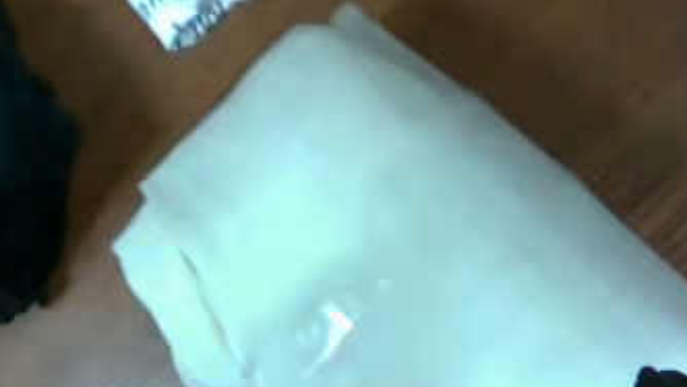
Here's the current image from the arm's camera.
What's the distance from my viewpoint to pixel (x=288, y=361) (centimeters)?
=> 22.6 centimeters
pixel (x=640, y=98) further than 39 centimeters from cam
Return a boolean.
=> false
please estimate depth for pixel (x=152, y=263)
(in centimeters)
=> 25.4 centimeters
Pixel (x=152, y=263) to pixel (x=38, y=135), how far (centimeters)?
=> 11.4 centimeters
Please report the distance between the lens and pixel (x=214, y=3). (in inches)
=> 12.6 inches
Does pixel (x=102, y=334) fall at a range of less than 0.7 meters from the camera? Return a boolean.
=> true
